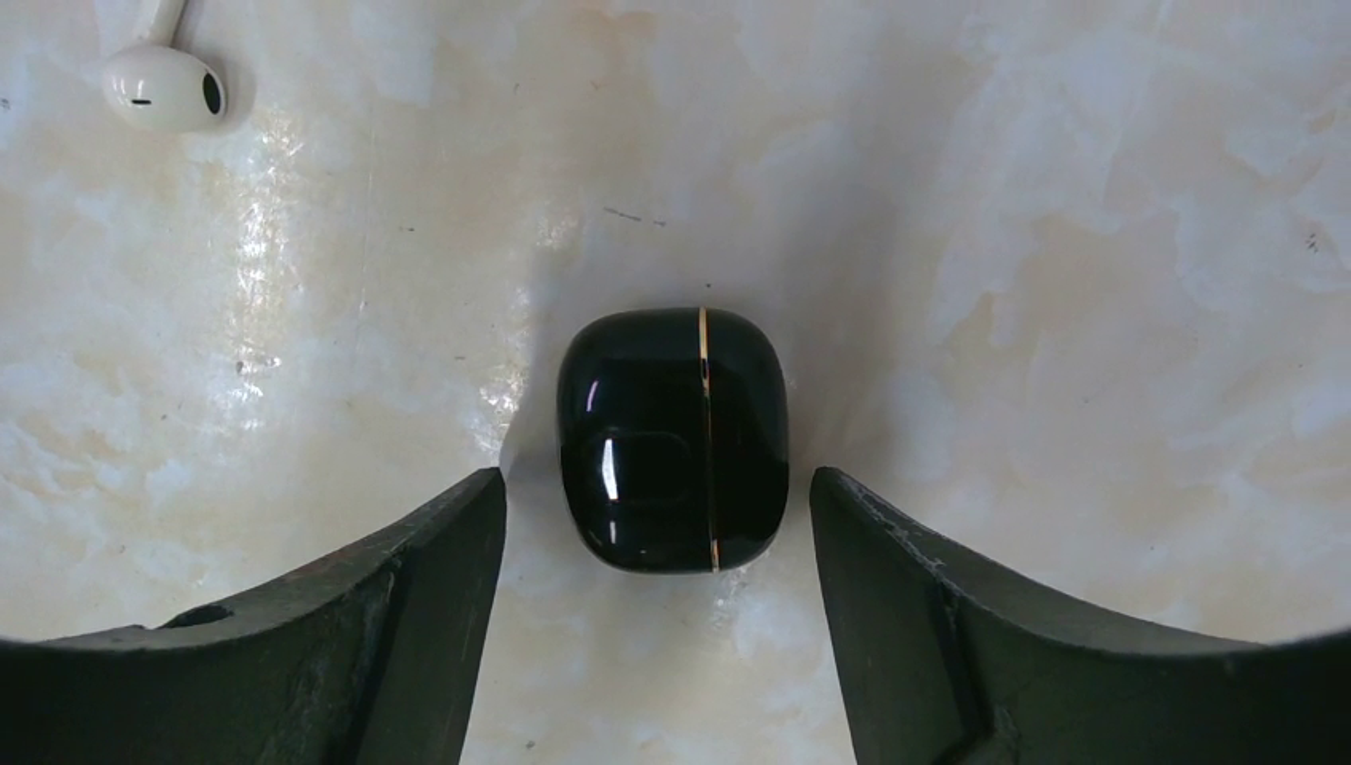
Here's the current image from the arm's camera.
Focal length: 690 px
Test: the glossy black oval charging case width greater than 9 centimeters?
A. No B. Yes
A. No
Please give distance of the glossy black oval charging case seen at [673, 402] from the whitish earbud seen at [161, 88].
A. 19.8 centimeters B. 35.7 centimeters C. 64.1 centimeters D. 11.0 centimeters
D. 11.0 centimeters
